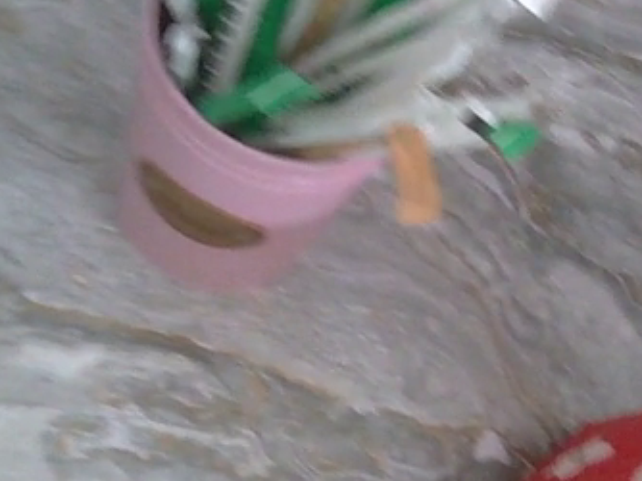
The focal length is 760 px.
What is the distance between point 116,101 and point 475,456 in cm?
27.1

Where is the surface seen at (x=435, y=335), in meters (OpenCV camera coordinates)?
(0.065, 0.054, 0.422)

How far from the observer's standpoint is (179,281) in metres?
0.387

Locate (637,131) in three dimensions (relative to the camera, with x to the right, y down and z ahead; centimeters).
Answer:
(22.8, -7.8, 52.3)

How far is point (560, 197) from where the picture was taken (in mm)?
482

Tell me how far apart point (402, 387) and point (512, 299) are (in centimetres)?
9.2

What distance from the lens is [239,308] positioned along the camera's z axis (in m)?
0.395

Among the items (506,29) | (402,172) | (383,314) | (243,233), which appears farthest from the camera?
(506,29)

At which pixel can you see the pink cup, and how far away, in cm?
(225, 197), 28.5 cm

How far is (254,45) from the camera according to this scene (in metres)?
0.282

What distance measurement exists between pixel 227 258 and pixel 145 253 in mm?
60

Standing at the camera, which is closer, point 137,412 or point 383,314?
point 137,412

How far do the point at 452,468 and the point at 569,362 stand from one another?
103 millimetres

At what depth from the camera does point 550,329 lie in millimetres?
446

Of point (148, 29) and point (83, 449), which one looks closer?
point (148, 29)

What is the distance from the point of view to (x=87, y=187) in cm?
39.2

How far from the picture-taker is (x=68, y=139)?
0.397 metres

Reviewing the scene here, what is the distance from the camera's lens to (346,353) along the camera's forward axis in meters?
0.403
